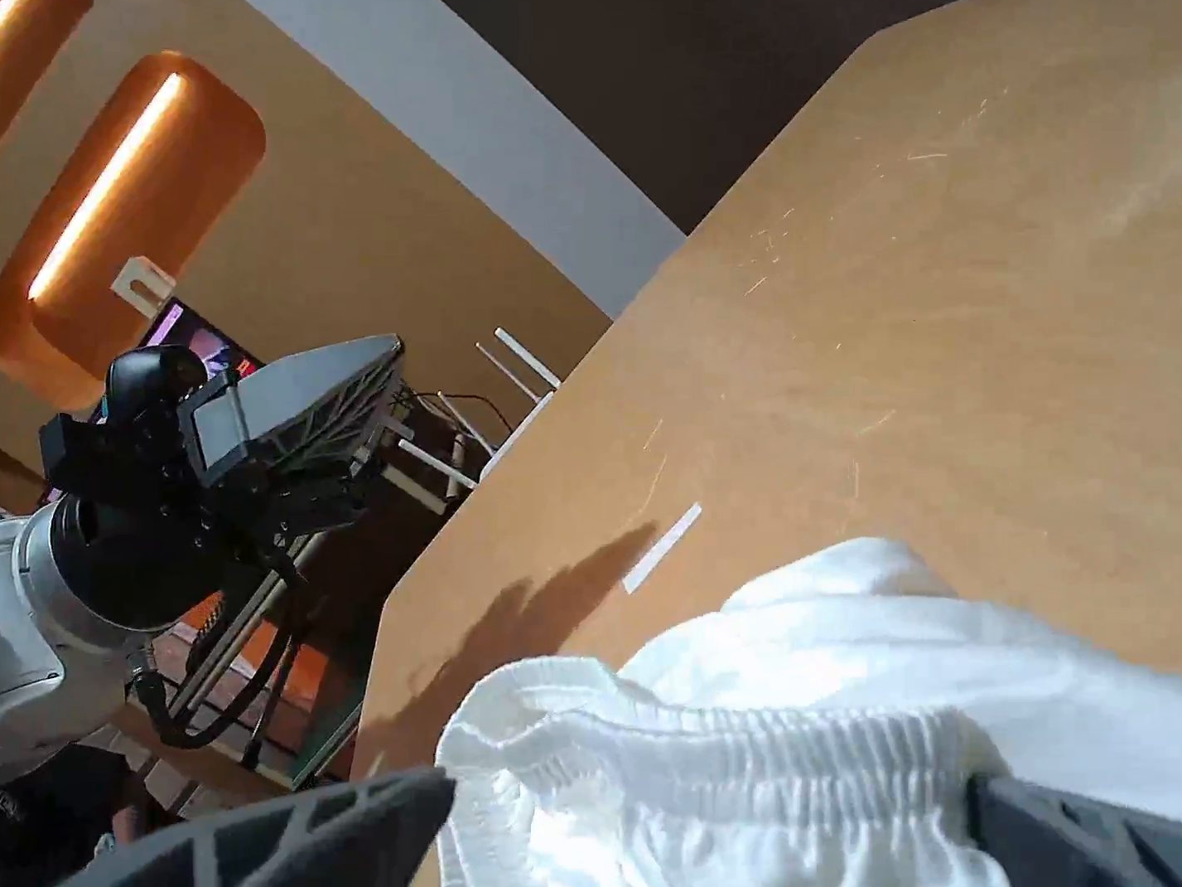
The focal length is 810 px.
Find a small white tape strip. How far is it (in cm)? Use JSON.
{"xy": [690, 516], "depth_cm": 32.0}
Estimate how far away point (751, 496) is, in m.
0.29
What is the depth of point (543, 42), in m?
1.85
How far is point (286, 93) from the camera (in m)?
1.65
